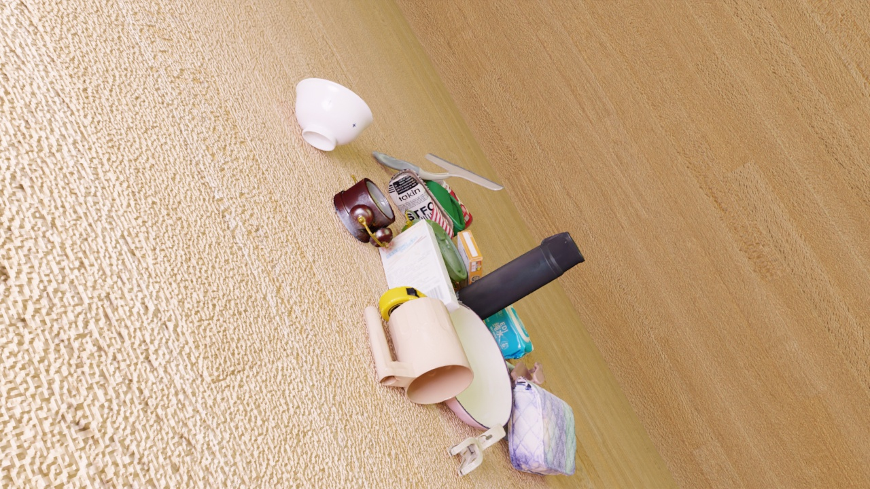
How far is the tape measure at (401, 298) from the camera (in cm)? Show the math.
Edges: (382, 318), (423, 293)
Physical span across the line of sight ≈ 6.1 cm
Span in pixels = sqrt((423 - 382)^2 + (318 - 293)^2) = 48 px
Focal length ≈ 620 px
Depth = focal length * physical span / span in pixels = 620 * 6.1 / 48 = 78.8 cm
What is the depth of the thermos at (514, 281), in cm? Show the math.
Edges: (468, 307), (575, 243)
Physical span across the line of sight ≈ 21.9 cm
Span in pixels = sqrt((575 - 468)^2 + (307 - 243)^2) = 125 px
Depth = focal length * physical span / span in pixels = 620 * 21.9 / 125 = 108.6 cm
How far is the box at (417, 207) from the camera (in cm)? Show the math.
Edges: (401, 171), (451, 238)
Physical span across the line of sight ≈ 15.6 cm
Span in pixels = sqrt((451 - 401)^2 + (238 - 171)^2) = 84 px
Depth = focal length * physical span / span in pixels = 620 * 15.6 / 84 = 115.1 cm
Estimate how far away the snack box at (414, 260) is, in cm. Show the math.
Edges: (419, 221), (451, 311)
Physical span across the line of sight ≈ 13.5 cm
Span in pixels = sqrt((451 - 419)^2 + (311 - 221)^2) = 96 px
Depth = focal length * physical span / span in pixels = 620 * 13.5 / 96 = 87.2 cm
